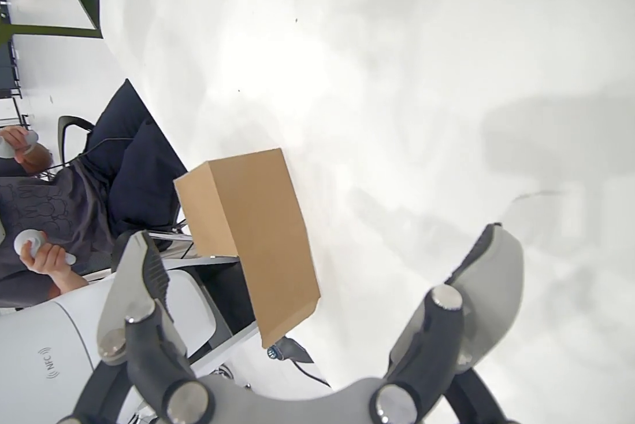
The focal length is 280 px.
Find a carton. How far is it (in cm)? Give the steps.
Pixel: (255, 234)
Edges: (225, 158), (282, 336)
Size in the image = sqrt((282 - 225)**2 + (336 - 158)**2) = 187 px
Physical size ~ 17.0 cm
Distance = focal length * physical size / size in the image = 280 * 17.0 / 187 = 25.5 cm
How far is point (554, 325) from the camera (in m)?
0.152
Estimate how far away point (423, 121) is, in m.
0.171
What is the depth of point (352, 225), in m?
0.239
